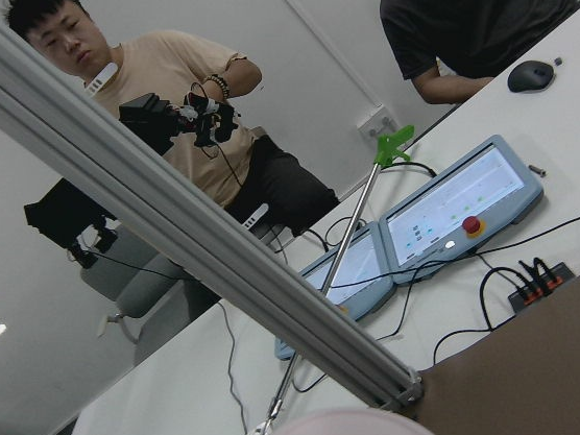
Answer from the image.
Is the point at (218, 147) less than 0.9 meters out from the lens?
no

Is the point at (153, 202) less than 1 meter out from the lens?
yes

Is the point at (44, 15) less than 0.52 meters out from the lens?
no

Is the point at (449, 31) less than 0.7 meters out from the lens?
no

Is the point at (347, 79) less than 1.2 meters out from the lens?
no

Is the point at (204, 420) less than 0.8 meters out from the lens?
no

